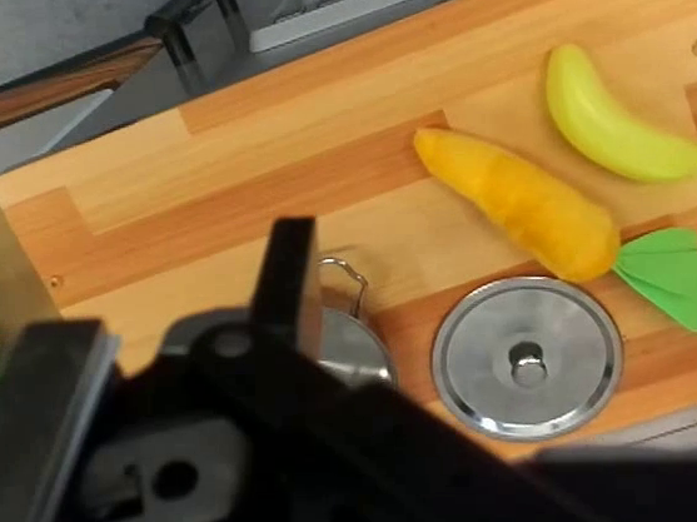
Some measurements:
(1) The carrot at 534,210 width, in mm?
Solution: about 34 millimeters
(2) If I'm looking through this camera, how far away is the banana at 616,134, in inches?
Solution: about 16.5 inches
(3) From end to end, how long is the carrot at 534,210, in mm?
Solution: about 107 millimeters
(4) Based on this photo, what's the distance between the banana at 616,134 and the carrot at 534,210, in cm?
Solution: about 5.2 centimeters
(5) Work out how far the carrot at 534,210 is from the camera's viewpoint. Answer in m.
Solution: about 0.411 meters
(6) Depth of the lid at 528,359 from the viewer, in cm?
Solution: about 45.9 centimeters
